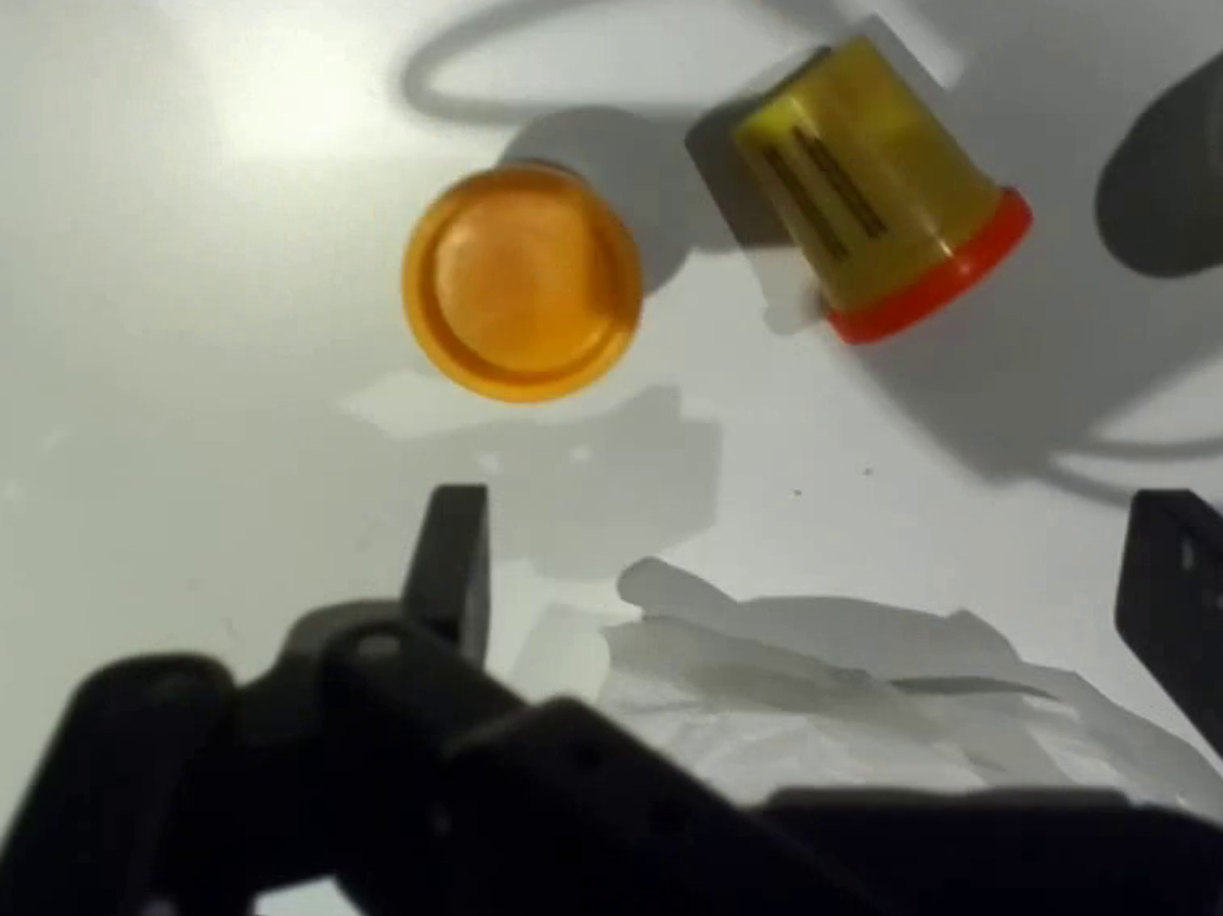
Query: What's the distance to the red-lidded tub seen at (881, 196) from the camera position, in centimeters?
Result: The camera is 25.2 cm from the red-lidded tub seen at (881, 196).
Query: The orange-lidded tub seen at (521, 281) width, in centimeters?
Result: Just about 5.0 cm.
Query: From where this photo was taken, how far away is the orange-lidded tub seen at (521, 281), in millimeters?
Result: 248 mm from the camera.
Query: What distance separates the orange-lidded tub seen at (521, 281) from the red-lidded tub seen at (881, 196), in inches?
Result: They're about 3.1 in apart.
